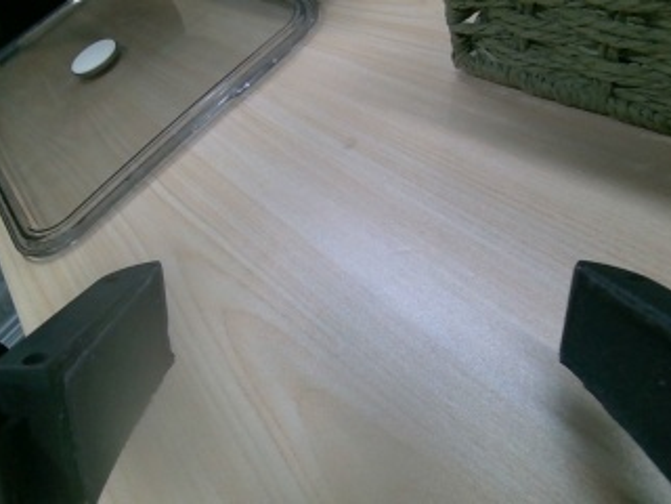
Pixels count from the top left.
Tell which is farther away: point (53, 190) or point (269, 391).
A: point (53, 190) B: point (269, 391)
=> A
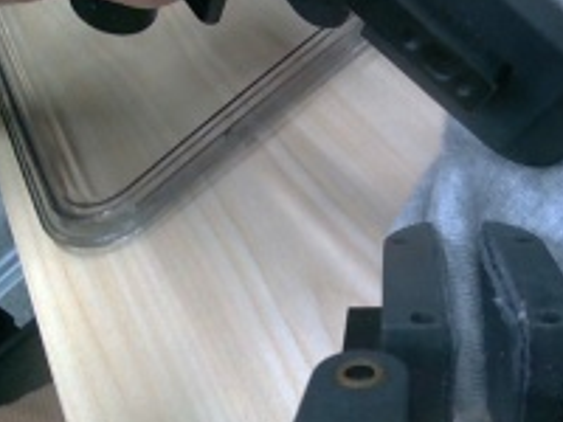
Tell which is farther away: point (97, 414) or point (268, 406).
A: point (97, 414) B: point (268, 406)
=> A
